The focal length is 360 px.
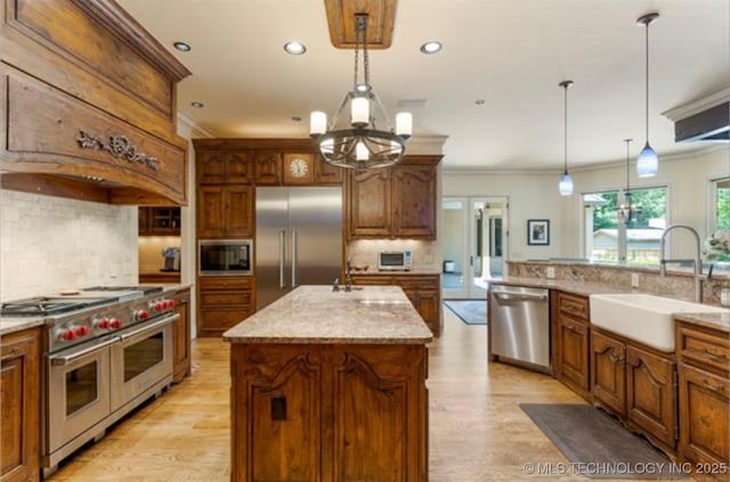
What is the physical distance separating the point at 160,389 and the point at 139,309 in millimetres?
831

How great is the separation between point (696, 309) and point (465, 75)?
255 centimetres

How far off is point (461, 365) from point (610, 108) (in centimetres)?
349

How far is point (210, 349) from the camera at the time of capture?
14.7ft

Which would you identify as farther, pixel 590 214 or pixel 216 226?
pixel 590 214

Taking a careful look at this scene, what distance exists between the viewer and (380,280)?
16.3 feet

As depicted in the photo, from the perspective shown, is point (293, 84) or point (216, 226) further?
point (216, 226)

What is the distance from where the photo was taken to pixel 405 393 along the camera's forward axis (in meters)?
1.79

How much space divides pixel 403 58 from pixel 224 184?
10.2ft

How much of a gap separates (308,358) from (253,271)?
11.3ft

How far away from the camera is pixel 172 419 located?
275cm

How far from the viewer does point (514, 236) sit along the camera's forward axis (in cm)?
798

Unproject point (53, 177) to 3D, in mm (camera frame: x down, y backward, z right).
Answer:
(-467, -2633, -2282)

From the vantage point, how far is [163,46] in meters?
2.86

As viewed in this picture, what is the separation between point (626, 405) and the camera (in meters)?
2.54

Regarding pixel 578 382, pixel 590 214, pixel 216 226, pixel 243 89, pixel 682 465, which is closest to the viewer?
pixel 682 465

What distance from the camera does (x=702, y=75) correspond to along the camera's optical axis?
3375 mm

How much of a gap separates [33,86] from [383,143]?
1911 mm

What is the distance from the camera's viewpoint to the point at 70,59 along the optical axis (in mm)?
2102

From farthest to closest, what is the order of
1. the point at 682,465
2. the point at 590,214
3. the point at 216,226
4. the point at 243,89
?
the point at 590,214
the point at 216,226
the point at 243,89
the point at 682,465

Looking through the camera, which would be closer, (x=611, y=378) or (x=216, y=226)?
(x=611, y=378)

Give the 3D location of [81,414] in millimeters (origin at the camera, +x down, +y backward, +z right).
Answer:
(1070, -2221, -1749)

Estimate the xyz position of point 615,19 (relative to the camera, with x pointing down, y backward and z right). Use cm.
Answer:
(-154, -251, 175)
